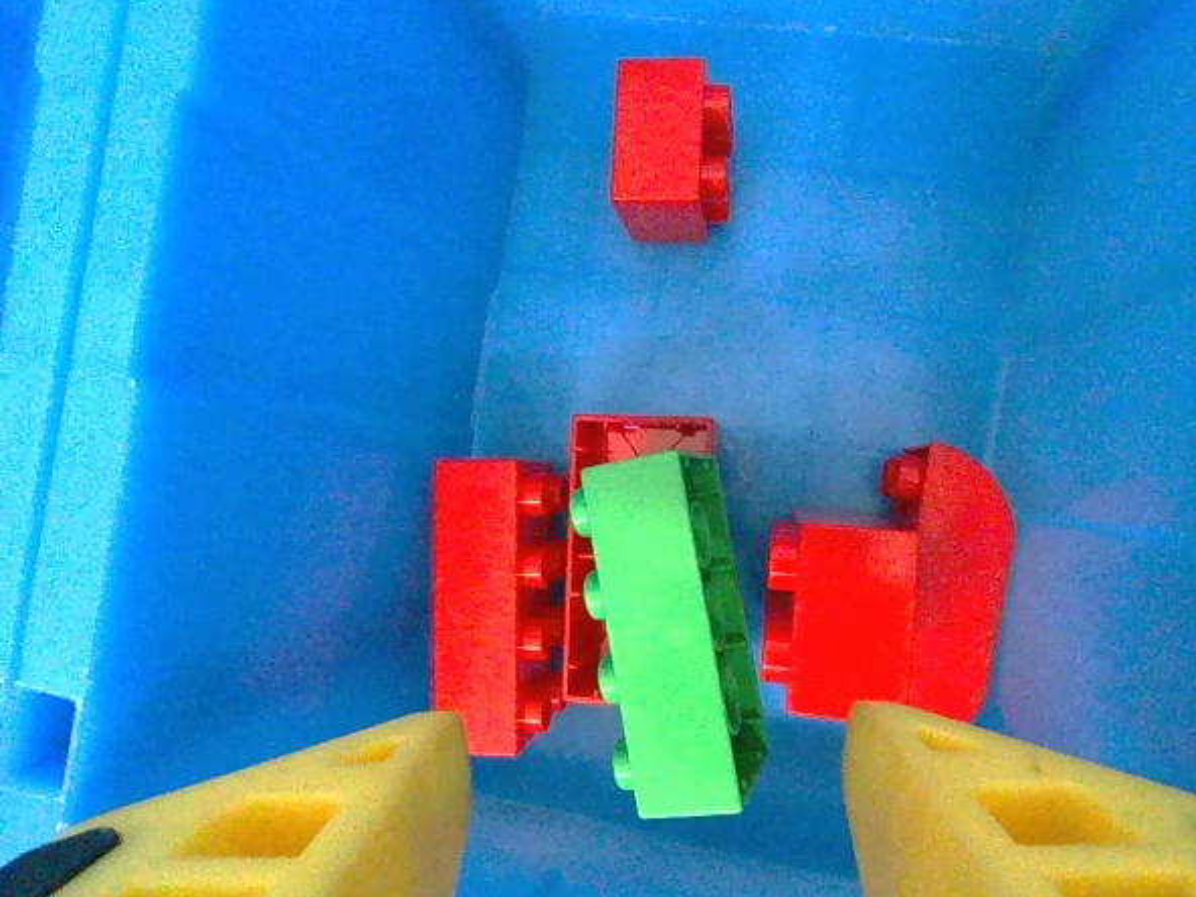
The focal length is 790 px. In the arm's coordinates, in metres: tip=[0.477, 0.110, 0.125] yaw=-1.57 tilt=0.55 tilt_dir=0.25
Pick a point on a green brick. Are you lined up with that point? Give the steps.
Green brick: at (667, 639)
Going straight down, the gripper lands at: (696, 671)
Error right in the picture ≈ -0.005 m
Error up in the picture ≈ 0.005 m
Picture right, in the arm's axes = (cos(yaw), sin(yaw)) = (cos(-1.57), sin(-1.57)) = (0.001, -1.000)
Picture up, in the arm's axes = (-sin(yaw), cos(yaw)) = (1.000, 0.001)
Move = error right × picture right + error up × picture up = -0.005 × (0.001, -1.000) + 0.005 × (1.000, 0.001) = (0.005, 0.005) m
New position = tip + move = (0.477, 0.110) + (0.005, 0.005) = (0.482, 0.115) m
Length of the move = √(0.005² + 0.005²) = 0.007 m
Lined up (within 0.02 m)? 0.007 < 0.02, so yes
